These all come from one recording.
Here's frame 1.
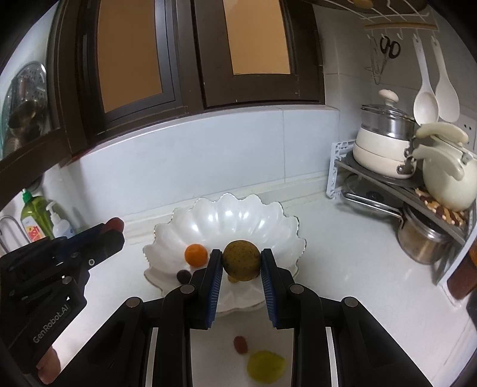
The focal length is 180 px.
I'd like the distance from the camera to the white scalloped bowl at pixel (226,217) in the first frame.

Estimated at 0.416 meters.

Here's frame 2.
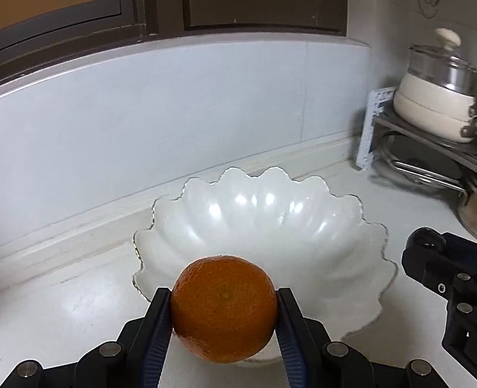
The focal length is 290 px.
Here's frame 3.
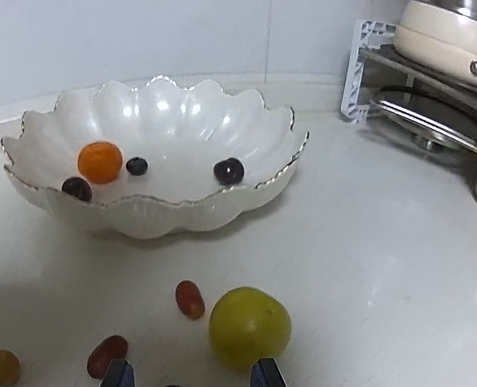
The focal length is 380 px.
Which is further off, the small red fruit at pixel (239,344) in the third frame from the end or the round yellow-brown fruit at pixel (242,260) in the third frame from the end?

That would be the small red fruit.

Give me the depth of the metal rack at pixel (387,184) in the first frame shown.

Close to 0.284 meters.

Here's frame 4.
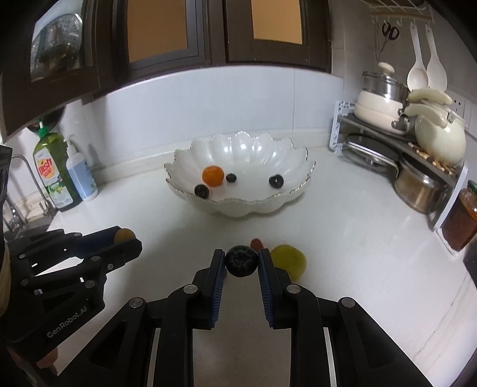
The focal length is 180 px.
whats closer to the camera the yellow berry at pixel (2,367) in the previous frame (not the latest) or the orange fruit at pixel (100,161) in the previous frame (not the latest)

Looks like the yellow berry.

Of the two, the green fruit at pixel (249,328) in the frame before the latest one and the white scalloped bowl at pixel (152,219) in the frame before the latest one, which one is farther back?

The white scalloped bowl is further away.

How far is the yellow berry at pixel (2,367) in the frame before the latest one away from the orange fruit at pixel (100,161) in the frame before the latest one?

About 0.217 meters, straight-line.

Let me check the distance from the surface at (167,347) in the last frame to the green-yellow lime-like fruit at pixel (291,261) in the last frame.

Approximately 0.172 meters.

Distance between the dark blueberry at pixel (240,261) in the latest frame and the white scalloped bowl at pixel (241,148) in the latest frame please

I'd say 0.373 meters.

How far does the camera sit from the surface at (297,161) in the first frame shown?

Somewhere near 0.470 meters.

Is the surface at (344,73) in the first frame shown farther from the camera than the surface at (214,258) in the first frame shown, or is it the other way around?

That's the surface at (344,73) in the first frame shown.

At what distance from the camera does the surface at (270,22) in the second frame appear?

Approximately 0.430 meters.

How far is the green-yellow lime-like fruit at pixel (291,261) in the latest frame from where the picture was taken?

I'd say 0.193 meters.

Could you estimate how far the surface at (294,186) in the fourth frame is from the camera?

The depth is 0.317 meters.

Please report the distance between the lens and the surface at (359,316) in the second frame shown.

Roughly 0.236 meters from the viewpoint.

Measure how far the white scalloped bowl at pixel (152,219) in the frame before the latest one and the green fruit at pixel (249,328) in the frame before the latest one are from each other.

approx 0.104 meters

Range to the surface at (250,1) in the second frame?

It's about 0.390 meters away.

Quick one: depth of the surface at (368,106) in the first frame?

Close to 0.286 meters.

